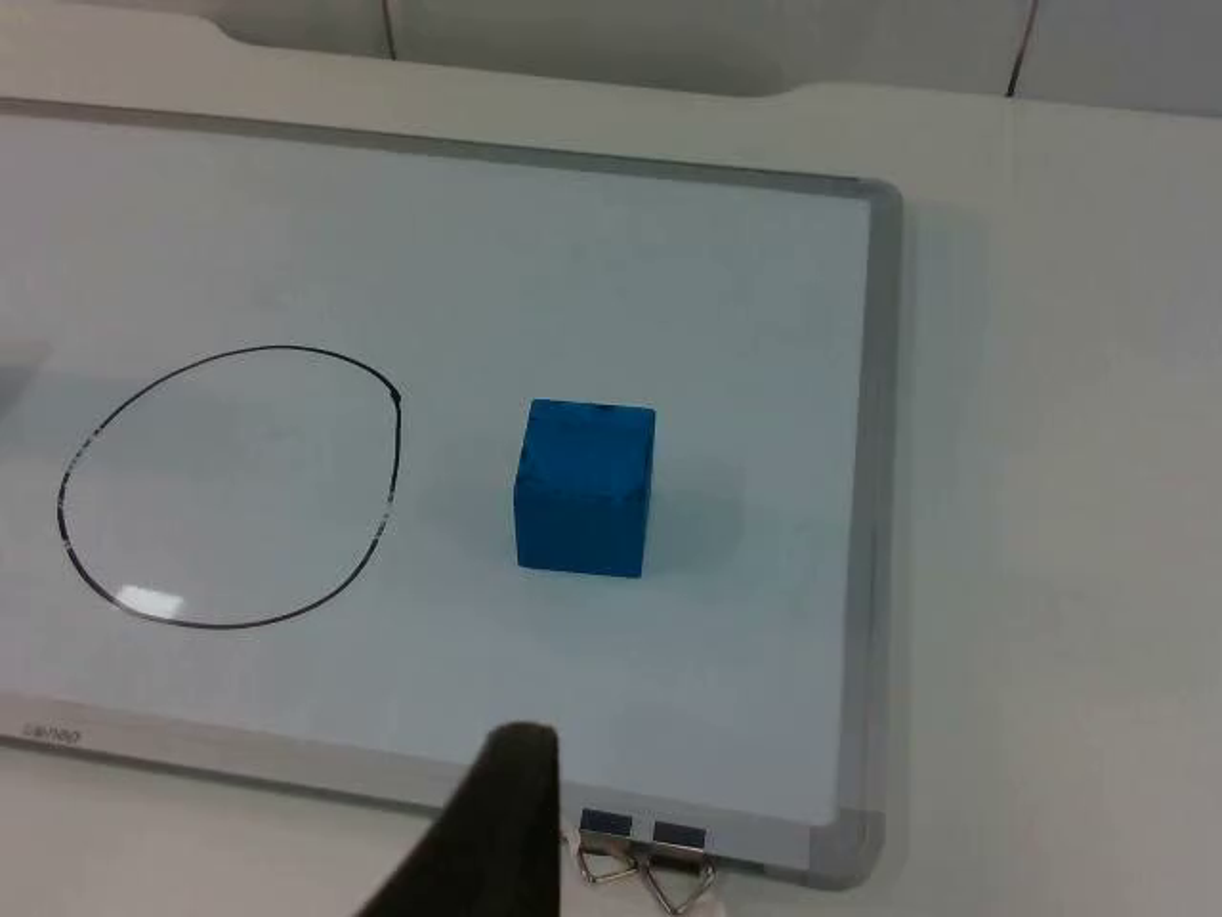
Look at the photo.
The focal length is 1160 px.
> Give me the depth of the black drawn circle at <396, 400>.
It's about 537 millimetres away.
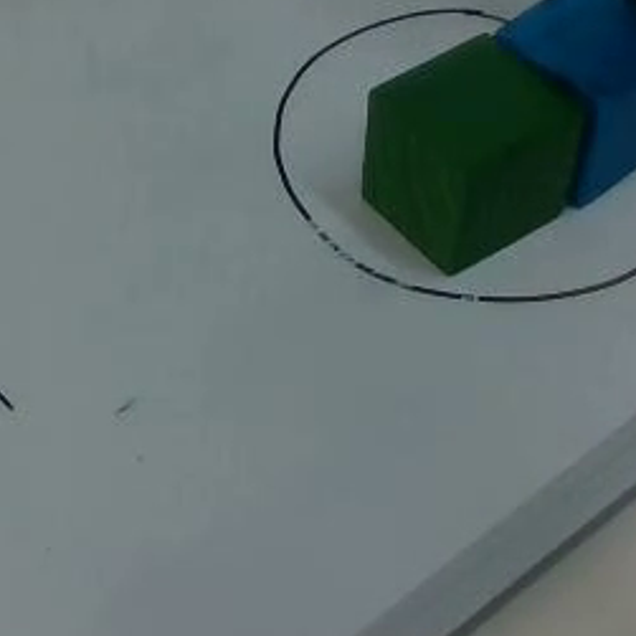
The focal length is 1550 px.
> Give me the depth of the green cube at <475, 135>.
It's about 493 millimetres away.
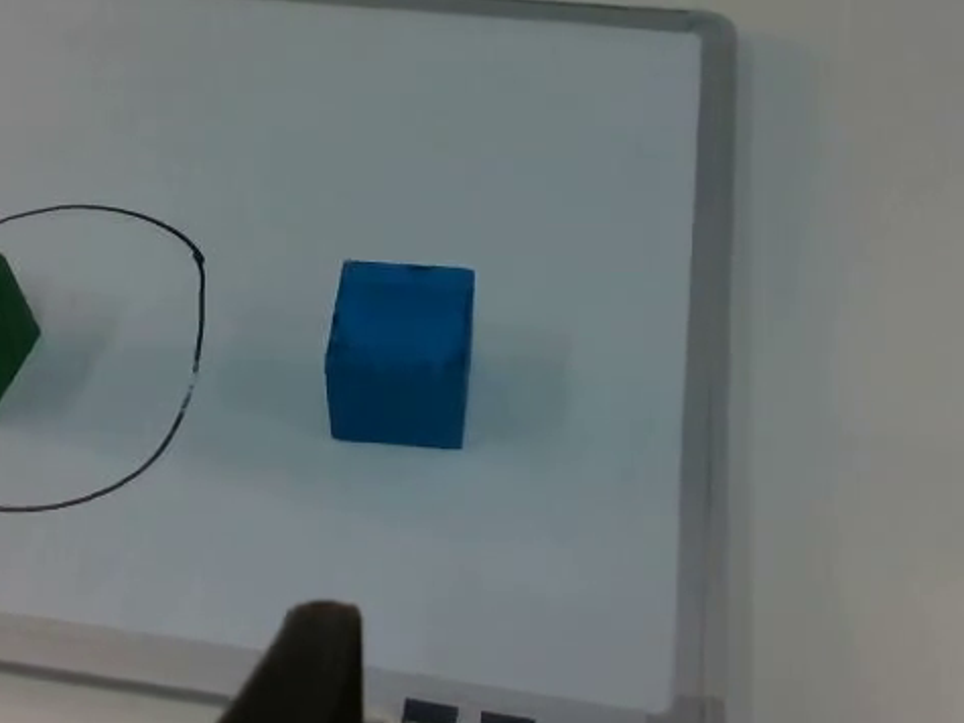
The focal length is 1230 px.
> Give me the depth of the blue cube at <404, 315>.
It's about 445 millimetres away.
